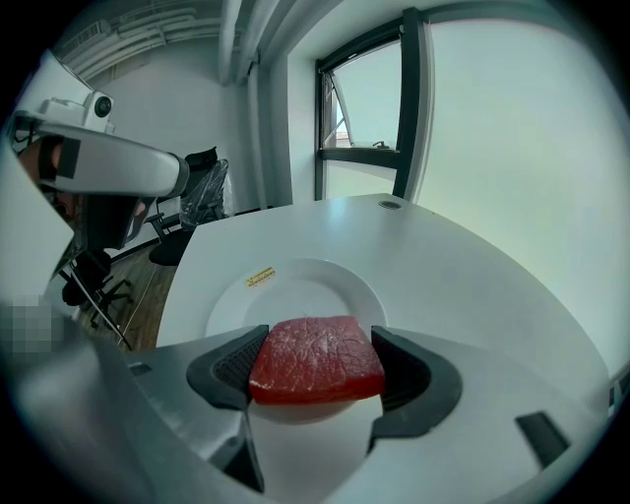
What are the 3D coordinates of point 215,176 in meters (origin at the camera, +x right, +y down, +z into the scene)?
(-0.819, -0.606, 0.991)

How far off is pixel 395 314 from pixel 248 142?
240.6 centimetres

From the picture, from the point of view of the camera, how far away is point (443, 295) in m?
0.138

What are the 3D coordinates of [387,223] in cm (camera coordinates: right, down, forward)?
(14.3, -5.6, 28.2)

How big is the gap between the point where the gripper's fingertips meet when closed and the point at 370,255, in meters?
0.133

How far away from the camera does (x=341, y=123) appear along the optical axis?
3.707 feet

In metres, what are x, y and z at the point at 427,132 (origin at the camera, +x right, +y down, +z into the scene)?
(0.530, -0.568, 0.493)

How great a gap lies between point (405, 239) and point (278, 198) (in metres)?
1.979

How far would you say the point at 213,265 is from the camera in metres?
0.183

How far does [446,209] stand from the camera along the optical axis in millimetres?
571

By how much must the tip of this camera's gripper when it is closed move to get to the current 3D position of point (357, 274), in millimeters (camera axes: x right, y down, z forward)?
(56, -26, 64)

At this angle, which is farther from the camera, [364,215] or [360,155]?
[360,155]

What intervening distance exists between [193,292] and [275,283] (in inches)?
4.03

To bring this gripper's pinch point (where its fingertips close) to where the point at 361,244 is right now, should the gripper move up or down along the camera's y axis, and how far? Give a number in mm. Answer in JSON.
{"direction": "up", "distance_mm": 64}

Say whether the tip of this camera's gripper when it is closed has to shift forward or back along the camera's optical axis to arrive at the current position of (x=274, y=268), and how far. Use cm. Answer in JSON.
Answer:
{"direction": "forward", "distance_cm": 5.7}

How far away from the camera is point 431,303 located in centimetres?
13.1

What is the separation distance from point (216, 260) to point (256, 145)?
5.967 ft

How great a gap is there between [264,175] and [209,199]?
3.373 ft

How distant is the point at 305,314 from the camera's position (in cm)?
12.7

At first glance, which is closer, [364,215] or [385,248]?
[385,248]

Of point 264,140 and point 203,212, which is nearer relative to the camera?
point 203,212

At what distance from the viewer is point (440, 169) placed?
1.742 feet

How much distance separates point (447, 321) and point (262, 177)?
2.017m

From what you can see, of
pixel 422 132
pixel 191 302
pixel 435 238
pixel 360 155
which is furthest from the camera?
pixel 360 155

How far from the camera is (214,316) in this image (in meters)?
0.110

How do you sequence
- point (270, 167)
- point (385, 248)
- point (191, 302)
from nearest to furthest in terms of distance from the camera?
point (191, 302) → point (385, 248) → point (270, 167)

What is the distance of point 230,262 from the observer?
0.618 feet
